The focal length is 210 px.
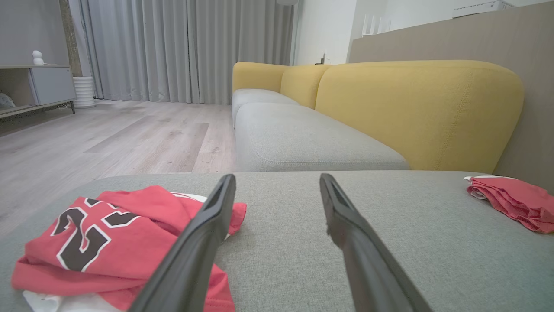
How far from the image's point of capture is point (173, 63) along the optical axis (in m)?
3.160

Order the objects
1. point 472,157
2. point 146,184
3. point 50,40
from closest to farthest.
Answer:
point 146,184 → point 472,157 → point 50,40

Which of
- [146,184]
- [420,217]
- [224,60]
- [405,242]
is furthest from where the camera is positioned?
[224,60]

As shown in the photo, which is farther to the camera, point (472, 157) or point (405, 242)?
point (472, 157)

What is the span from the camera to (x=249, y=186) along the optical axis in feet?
1.243

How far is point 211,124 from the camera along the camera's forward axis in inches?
88.38

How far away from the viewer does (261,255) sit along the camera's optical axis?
0.767 ft

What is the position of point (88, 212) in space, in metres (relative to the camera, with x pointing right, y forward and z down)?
(-0.188, 0.203, 0.047)

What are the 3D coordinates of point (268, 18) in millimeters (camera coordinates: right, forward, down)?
(-135, 3212, -2264)

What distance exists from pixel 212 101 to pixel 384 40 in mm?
2805

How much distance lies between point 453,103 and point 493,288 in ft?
2.055

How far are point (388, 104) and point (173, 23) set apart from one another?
3.357 meters

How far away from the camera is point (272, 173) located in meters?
0.449

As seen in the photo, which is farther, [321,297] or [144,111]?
[144,111]

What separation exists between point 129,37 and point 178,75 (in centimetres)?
78.8

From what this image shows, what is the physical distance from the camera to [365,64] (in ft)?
3.794

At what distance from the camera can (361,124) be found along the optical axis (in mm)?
1077

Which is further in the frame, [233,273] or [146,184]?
[146,184]

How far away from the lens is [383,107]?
0.926 m

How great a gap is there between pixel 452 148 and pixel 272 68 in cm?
240.3

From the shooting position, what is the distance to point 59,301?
164 millimetres

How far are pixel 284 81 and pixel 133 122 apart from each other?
5.599 feet

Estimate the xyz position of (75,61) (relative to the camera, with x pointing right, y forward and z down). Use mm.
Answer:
(-2367, 2346, -1223)
